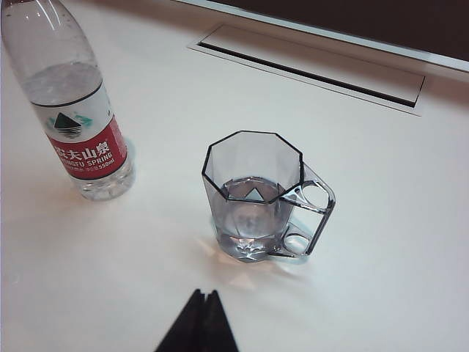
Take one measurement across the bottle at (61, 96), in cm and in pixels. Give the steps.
Actual size ≈ 5.9 cm
Edge pixels: (35, 110), (101, 77)
Apparent size = sqrt((101 - 35)^2 + (110 - 77)^2) = 74 px
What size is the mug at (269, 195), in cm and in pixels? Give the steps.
Actual size ≈ 11.9 cm
Edge pixels: (255, 131), (284, 256)
Apparent size = sqrt((284 - 255)^2 + (256 - 131)^2) = 128 px
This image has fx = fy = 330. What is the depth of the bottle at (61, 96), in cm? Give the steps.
Depth = focal length * actual size / apparent size = 330 * 5.9 / 74 = 26.3 cm
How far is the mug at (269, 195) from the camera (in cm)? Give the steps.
Depth = focal length * actual size / apparent size = 330 * 11.9 / 128 = 30.7 cm
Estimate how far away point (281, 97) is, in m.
0.490
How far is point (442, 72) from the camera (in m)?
0.533
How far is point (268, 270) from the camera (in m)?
0.306
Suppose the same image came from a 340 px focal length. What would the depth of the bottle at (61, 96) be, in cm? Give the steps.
Depth = focal length * actual size / apparent size = 340 * 5.9 / 74 = 27.1 cm
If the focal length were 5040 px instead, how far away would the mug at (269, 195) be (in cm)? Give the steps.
Depth = focal length * actual size / apparent size = 5040 * 11.9 / 128 = 468.6 cm
